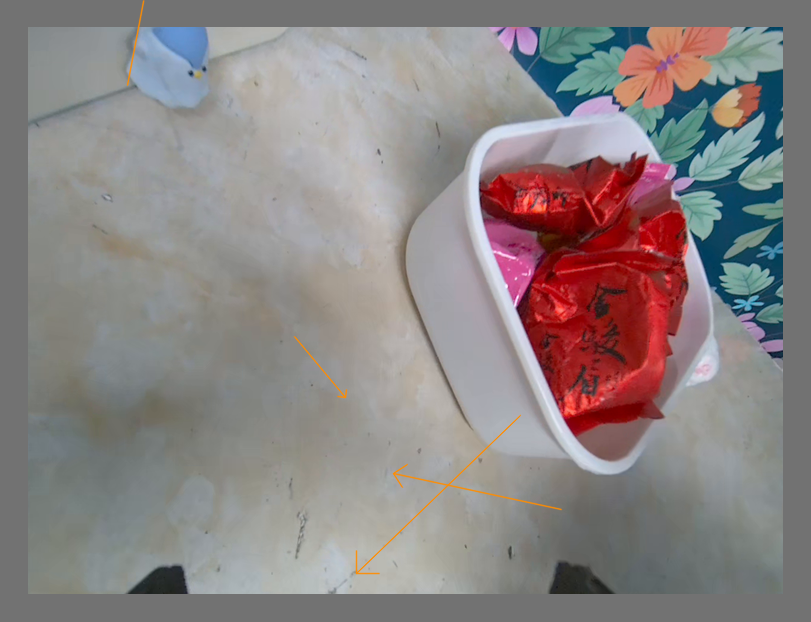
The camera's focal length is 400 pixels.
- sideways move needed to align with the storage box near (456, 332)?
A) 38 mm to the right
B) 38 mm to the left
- A) 38 mm to the right
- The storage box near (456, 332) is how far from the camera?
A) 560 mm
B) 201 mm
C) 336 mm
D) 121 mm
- B) 201 mm
